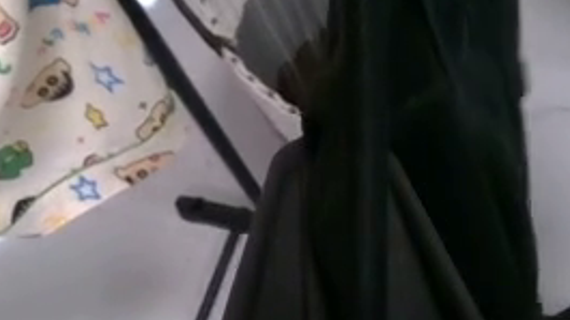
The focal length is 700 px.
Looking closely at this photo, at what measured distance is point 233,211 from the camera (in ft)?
3.97

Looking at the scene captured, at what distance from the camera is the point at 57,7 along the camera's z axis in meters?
0.50

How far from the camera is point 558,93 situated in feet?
3.87

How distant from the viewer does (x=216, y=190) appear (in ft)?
4.15

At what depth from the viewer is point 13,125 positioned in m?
0.55

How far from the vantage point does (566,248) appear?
104.8cm

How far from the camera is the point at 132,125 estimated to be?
1.894 ft

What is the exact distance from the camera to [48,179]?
60.7 centimetres

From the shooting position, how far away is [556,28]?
4.082 feet
